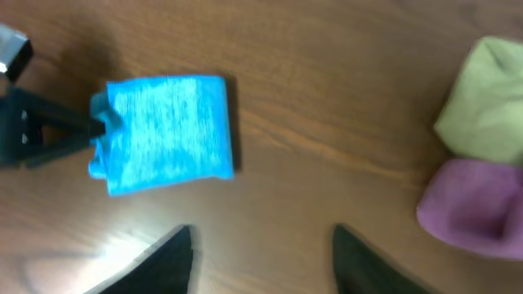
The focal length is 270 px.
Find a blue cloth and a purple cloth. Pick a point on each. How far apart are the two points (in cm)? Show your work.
Blue cloth: pixel (164, 146), depth ~ 29.4 cm
Purple cloth: pixel (471, 205), depth ~ 30.1 cm
Difference across the image ~ 35.4 cm
Depth difference = 30.1 - 29.4 = 0.7 cm
Straight-line distance = sqrt(difference across the image**2 + depth difference**2) = sqrt(35.4**2 + 0.7**2) = 35.4 cm
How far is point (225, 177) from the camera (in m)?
0.304
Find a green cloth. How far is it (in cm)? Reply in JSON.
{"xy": [478, 127], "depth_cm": 31.2}
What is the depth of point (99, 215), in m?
0.310
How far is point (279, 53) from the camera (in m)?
0.352
